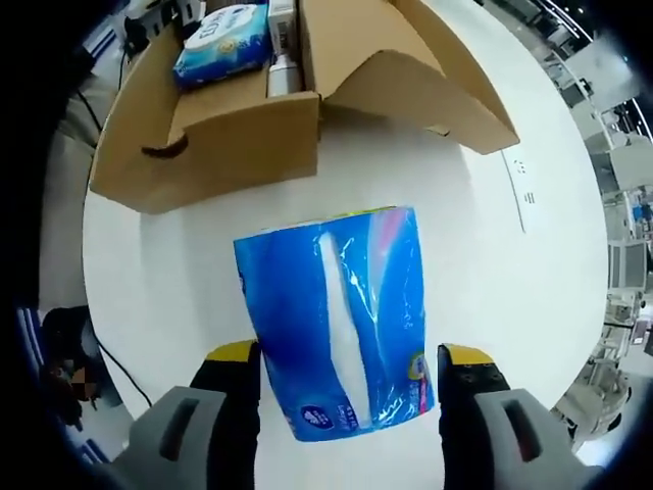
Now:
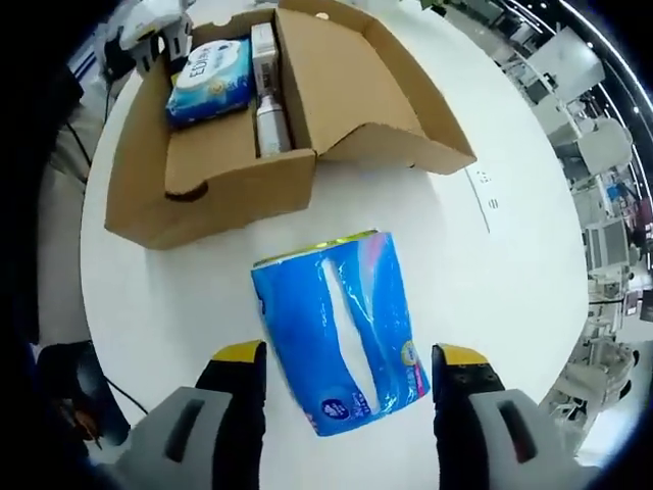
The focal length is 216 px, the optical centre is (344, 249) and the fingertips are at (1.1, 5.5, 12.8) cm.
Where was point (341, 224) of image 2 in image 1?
[357, 199]
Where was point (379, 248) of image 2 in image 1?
[396, 228]
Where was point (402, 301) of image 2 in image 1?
[419, 299]
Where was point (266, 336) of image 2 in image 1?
[250, 323]
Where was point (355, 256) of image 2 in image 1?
[365, 235]
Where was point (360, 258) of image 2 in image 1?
[371, 238]
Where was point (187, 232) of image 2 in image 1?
[177, 194]
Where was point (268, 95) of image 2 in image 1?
[284, 54]
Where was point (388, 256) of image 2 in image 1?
[407, 240]
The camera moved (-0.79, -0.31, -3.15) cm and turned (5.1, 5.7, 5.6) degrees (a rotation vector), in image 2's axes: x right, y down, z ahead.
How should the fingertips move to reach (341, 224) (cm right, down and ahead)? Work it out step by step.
Same point in image 1: (357, 199)
Lens distortion: small
Without the rotation = (357, 199) rotated by (-5.1, -5.7, -5.6) degrees = (332, 219)
Shift in x = 332 − 341 = -9 px, too small to triangulate
Depth by eye ≈ 20.0 cm
Right of the camera = (x − centre x) × depth / focal length = (341 − 344) × 20.0 / 216 = -0.3 cm
Down from the camera = (y − centre y) × depth / focal length = (224 − 249) × 20.0 / 216 = -2.3 cm
Offset = (right, down, depth) − fingertips = (-0.3, -2.3, 20.0) − (1.1, 5.5, 12.8) = (-1.4, -7.8, 7.2) cm
If I closed now, would that point be between the fingertips? no
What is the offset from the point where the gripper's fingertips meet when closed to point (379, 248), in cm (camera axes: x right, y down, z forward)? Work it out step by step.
Same point in image 1: (396, 228)
Lens distortion: small
Without the rotation = (396, 228) rotated by (-5.1, -5.7, -5.6) degrees = (372, 244)
Shift in x = 372 − 379 = -7 px, too small to triangulate
Depth by eye ≈ 13.8 cm
Right of the camera = (x − centre x) × depth / focal length = (379 − 344) × 13.8 / 216 = 2.2 cm
Down from the camera = (y − centre y) × depth / focal length = (248 − 249) × 13.8 / 216 = -0.1 cm
Offset = (right, down, depth) − fingertips = (2.2, -0.1, 13.8) − (1.1, 5.5, 12.8) = (1.1, -5.6, 1.0) cm
If I closed now, would that point be between the fingertips? no
